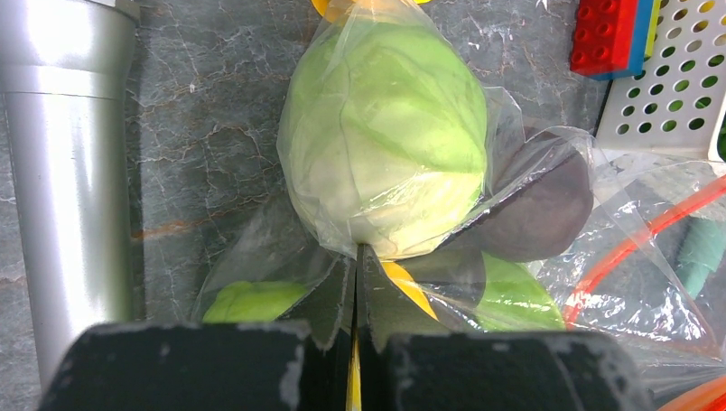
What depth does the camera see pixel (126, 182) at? approximately 5.9 in
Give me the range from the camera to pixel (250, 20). approximately 7.3 in
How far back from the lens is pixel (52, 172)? approximately 5.1 in
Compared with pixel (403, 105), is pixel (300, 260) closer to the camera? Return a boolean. false
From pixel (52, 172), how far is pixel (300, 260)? approximately 4.5 in
